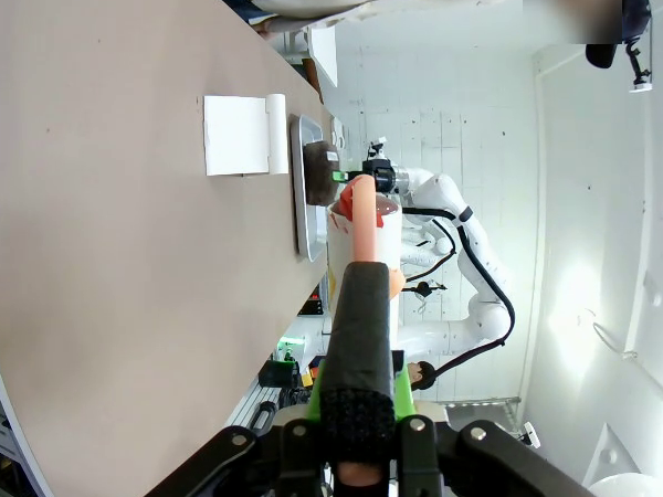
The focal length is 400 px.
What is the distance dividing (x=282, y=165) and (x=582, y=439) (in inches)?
125.59

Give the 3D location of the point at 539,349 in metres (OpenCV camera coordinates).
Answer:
(2.076, 1.002, 3.549)

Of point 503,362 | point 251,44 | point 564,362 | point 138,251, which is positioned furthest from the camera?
point 503,362

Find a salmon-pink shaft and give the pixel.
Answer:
[364, 226]

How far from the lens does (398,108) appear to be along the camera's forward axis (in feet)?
12.07

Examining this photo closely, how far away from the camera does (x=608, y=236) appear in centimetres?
230.0

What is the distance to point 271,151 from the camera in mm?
517

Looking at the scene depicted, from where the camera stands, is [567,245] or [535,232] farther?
[535,232]

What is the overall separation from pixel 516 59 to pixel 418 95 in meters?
1.07

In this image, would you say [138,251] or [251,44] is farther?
[251,44]

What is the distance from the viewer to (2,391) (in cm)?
18.0

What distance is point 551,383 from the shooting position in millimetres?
3176

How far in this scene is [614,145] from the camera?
83.88 inches

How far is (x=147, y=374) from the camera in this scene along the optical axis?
34.4cm

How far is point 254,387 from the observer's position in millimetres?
1038

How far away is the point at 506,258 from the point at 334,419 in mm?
3994

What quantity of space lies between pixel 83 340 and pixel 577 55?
11.146 ft

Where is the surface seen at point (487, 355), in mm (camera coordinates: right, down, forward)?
(1663, 1129, 3952)
